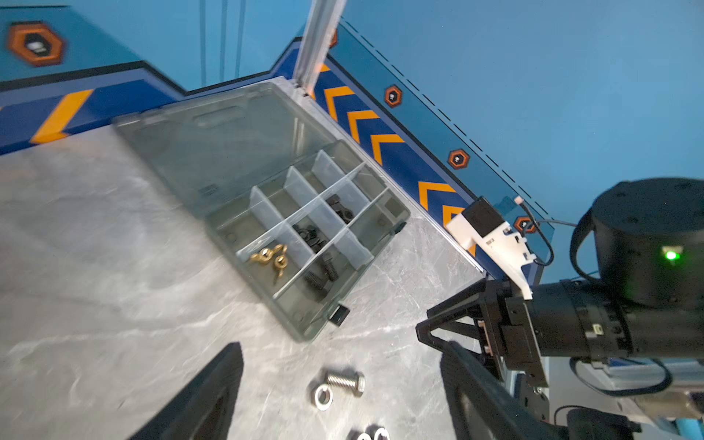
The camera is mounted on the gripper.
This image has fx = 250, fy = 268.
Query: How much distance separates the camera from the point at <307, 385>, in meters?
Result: 0.306 m
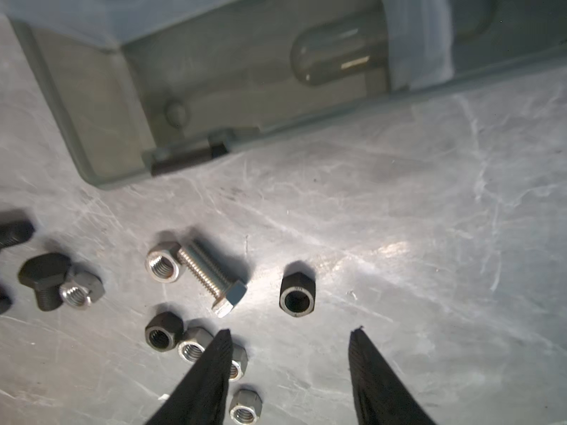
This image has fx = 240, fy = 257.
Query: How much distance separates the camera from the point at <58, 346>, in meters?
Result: 0.223 m
